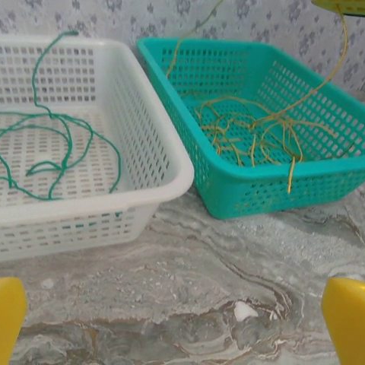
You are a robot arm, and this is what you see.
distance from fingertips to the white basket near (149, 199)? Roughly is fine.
approx. 13 centimetres
